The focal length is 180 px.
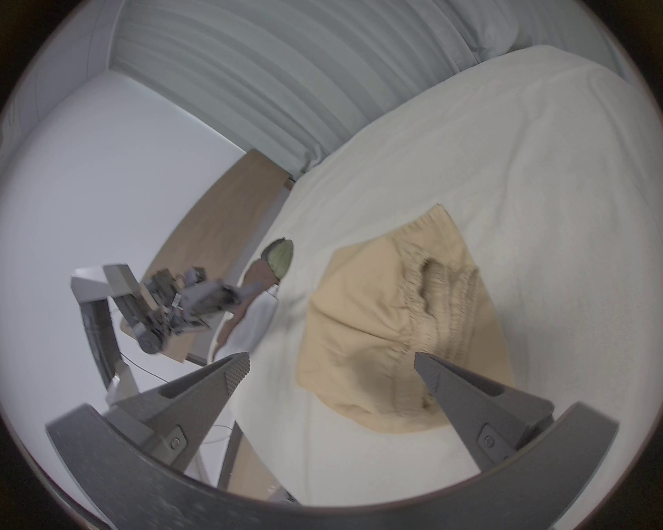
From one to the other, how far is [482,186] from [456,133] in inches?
8.64

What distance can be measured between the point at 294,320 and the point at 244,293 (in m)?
0.129

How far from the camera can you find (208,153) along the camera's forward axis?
3.373 feet

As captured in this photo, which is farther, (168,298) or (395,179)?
(395,179)

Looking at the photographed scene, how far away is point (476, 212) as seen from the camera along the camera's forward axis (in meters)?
0.188

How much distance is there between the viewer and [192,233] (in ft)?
2.822

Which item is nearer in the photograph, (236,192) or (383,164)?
(383,164)

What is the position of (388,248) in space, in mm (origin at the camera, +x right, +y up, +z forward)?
(73, 21, 221)

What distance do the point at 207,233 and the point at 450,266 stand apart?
1.147 metres

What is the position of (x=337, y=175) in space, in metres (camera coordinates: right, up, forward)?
(0.029, 0.384, 0.716)

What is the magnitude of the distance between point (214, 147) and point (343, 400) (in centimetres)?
165.1

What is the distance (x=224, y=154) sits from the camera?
111.3 centimetres

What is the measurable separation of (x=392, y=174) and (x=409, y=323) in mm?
364

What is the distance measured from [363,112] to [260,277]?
110.3 cm

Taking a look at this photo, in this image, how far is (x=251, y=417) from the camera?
0.294 m

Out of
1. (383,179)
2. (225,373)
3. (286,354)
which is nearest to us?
(225,373)

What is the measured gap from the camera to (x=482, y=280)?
6.03 inches

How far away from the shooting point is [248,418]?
299 mm

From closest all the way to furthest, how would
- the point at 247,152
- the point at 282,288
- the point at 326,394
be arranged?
the point at 326,394
the point at 282,288
the point at 247,152

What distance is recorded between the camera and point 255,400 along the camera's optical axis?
319mm

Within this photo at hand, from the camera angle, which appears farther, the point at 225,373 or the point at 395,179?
the point at 395,179

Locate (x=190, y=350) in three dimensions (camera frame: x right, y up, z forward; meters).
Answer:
(-0.732, -0.441, 0.733)

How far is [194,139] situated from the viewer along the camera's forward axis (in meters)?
0.960
